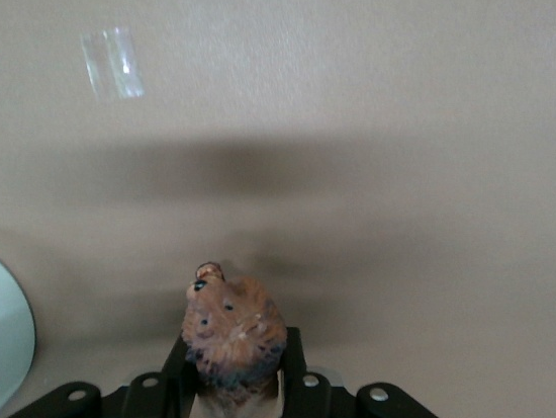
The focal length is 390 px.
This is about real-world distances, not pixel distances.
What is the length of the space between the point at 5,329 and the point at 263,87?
0.166 m

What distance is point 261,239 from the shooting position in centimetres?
19.8

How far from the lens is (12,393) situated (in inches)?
7.89

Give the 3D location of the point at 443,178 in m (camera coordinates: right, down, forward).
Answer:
(0.082, -0.015, 0.198)

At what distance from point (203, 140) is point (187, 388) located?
107 mm

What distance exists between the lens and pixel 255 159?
0.619 feet

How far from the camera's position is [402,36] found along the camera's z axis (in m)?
0.180

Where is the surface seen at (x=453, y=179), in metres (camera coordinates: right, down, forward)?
(0.088, -0.015, 0.198)

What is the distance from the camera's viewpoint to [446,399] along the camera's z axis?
0.230m

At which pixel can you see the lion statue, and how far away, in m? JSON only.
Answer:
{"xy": [234, 335], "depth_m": 0.119}

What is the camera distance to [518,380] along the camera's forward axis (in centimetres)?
23.0

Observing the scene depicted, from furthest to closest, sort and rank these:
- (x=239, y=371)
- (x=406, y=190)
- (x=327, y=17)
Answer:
(x=406, y=190) → (x=327, y=17) → (x=239, y=371)

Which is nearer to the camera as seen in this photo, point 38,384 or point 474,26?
point 474,26

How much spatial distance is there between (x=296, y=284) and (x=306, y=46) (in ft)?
0.385

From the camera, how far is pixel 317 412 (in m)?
0.101

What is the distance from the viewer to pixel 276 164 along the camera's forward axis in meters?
0.190

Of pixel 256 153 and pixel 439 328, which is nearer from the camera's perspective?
pixel 256 153

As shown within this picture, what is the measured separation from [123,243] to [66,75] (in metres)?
0.083
